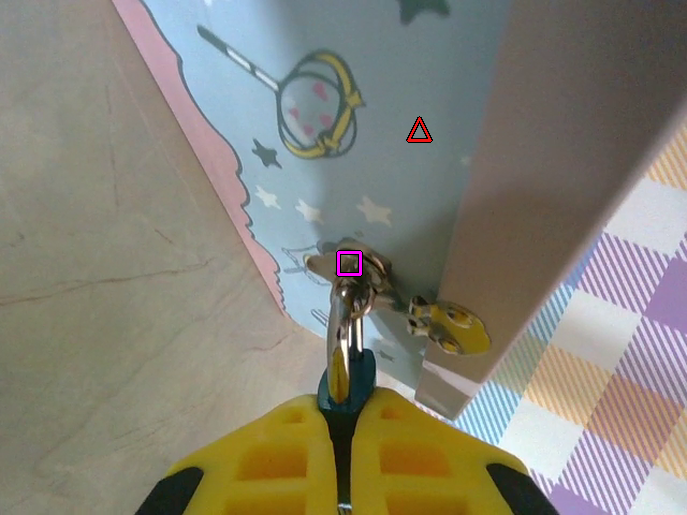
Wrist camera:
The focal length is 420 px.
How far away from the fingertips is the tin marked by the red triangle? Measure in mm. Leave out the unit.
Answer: 68
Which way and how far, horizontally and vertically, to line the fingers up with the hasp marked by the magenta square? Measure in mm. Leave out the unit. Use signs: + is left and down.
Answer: -1, -37
